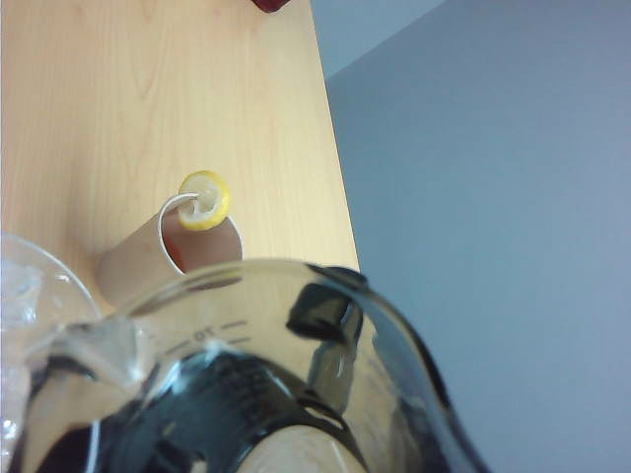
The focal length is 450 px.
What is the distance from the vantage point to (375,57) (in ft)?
7.36

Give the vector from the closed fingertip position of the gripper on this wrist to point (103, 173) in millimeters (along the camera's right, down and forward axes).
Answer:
(-176, -89, 286)

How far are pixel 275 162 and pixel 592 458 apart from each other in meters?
1.21

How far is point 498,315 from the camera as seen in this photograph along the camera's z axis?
147.1 centimetres

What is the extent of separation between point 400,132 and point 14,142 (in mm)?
1807

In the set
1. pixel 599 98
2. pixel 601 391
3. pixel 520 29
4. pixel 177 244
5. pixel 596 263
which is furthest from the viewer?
pixel 520 29

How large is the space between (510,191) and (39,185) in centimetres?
151.8

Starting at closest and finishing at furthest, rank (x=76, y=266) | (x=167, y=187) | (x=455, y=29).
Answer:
(x=76, y=266), (x=167, y=187), (x=455, y=29)

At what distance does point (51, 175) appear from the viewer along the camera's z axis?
0.34 meters

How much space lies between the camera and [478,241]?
62.75 inches

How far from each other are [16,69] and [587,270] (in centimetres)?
144.8

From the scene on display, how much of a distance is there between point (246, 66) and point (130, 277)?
42.1cm

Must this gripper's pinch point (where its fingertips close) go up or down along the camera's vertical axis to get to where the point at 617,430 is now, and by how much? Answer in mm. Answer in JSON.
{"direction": "down", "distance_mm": 480}

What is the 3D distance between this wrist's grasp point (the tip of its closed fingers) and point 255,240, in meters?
0.42

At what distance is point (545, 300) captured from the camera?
1392 millimetres

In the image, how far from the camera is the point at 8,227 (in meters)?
0.31

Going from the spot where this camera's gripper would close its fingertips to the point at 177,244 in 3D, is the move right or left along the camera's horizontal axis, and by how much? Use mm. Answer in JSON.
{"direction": "left", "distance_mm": 107}

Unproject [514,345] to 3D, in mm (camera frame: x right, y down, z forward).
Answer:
(605, 346, 1412)

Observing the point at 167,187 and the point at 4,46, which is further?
the point at 167,187

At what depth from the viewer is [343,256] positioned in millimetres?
667

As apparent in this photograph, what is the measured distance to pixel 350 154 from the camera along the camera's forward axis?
2155 mm

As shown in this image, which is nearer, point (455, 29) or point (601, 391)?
point (601, 391)

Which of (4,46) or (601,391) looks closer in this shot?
(4,46)

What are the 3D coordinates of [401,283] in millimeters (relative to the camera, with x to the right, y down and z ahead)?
(314, 188, 1744)

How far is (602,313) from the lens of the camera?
128.2 cm

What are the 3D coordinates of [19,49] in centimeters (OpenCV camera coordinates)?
(-24.2, -14.9, 35.9)

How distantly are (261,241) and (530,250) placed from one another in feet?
3.96
